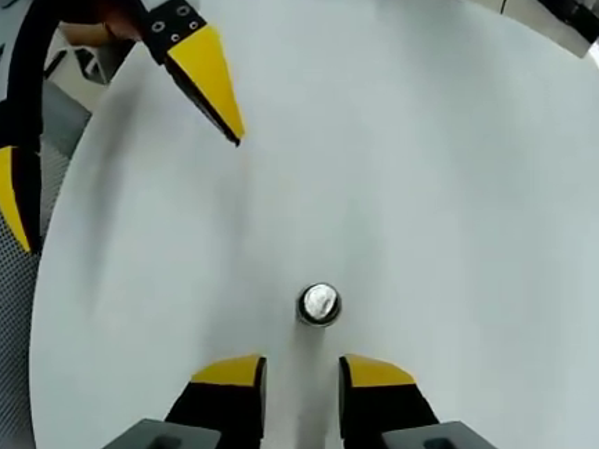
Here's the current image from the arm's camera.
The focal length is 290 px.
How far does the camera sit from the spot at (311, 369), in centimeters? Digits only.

13.4

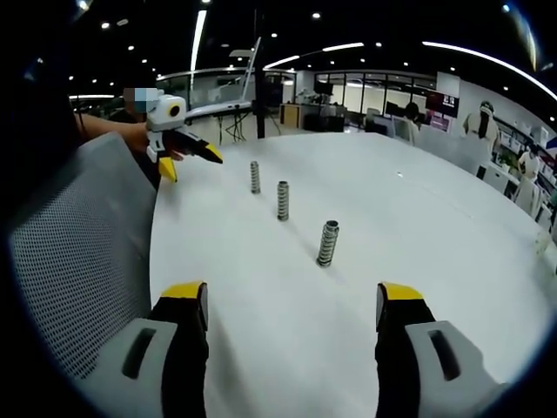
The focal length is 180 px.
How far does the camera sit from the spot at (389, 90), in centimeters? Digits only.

388.4

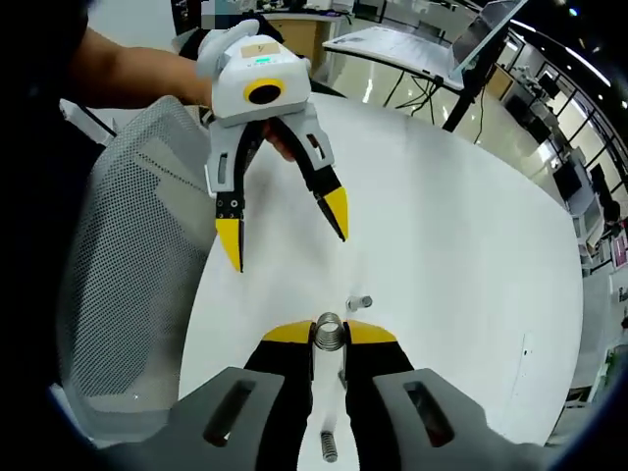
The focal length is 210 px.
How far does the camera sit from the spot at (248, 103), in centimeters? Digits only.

11.3

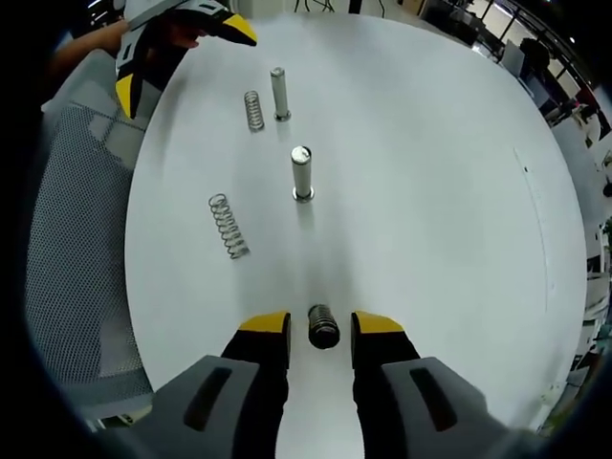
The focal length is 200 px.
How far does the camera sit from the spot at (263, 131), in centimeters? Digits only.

17.8

